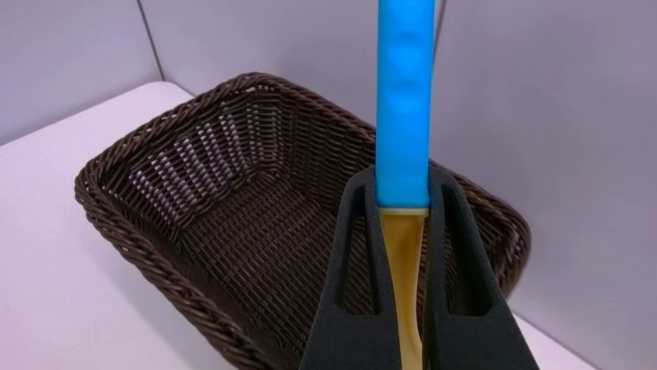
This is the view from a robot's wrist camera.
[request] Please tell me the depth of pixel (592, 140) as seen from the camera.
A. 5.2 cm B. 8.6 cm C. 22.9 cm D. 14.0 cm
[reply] C
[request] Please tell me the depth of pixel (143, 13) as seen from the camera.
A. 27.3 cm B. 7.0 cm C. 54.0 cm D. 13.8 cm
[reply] C
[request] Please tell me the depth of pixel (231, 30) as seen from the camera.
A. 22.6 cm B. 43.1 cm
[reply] B
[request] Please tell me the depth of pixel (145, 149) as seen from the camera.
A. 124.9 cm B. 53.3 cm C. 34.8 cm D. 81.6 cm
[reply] C
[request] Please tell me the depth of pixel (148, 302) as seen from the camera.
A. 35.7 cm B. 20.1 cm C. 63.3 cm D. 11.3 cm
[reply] A
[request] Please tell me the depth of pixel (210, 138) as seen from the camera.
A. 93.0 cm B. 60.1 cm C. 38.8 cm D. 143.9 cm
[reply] C
